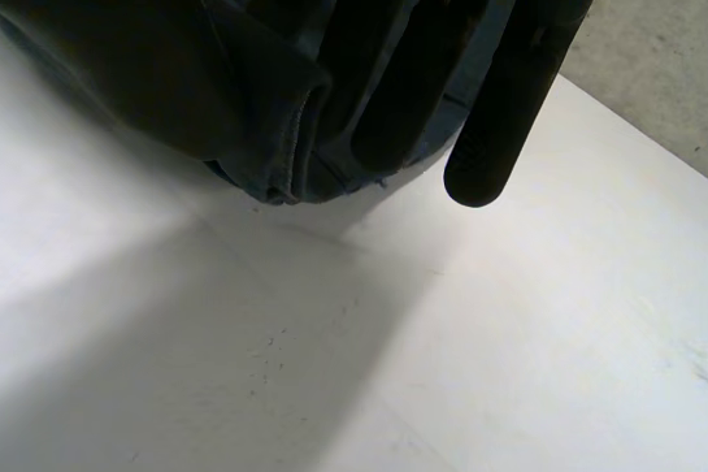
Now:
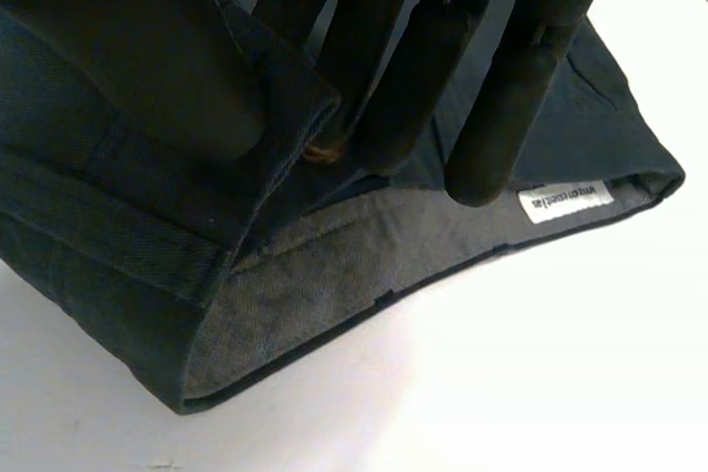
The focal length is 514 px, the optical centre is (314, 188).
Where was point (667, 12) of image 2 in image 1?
[567, 116]
